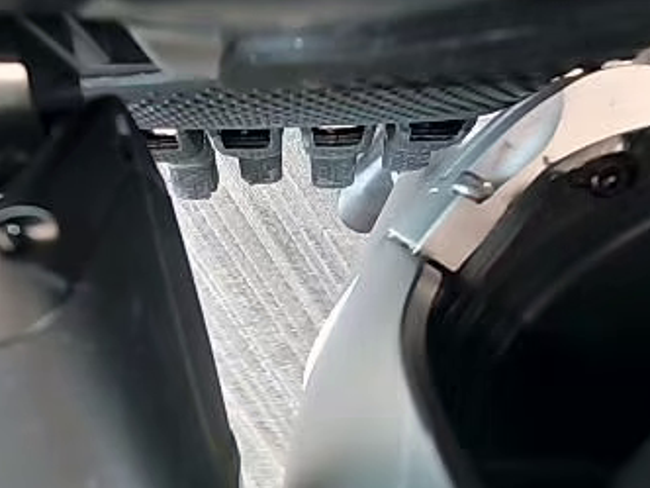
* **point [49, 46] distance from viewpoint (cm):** 5.5
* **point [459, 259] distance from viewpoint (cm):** 10.9
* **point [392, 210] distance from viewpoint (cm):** 12.8
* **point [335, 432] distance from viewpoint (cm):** 8.0
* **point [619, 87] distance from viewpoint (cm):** 14.5
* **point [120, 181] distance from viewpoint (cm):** 5.8
